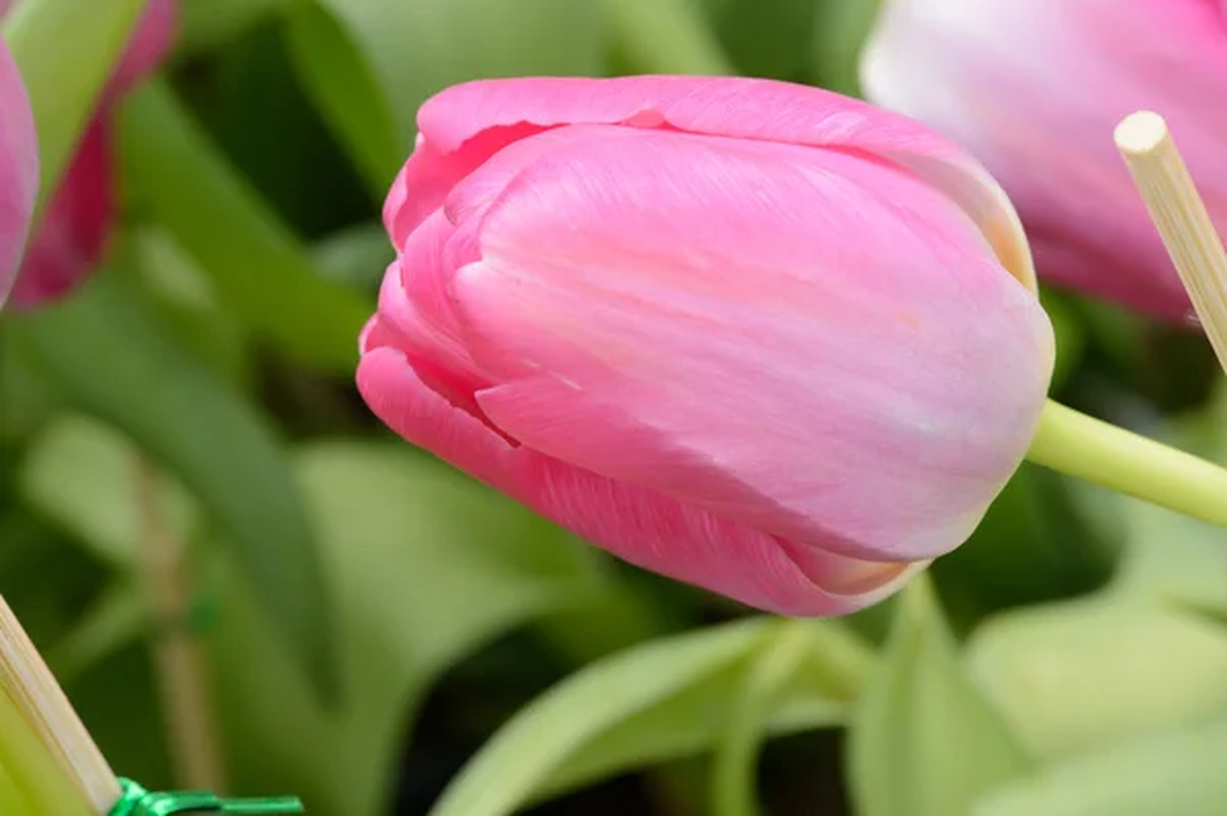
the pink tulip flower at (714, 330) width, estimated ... 1.8in
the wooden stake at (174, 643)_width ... 0.3in
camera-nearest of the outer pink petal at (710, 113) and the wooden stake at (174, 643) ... The outer pink petal
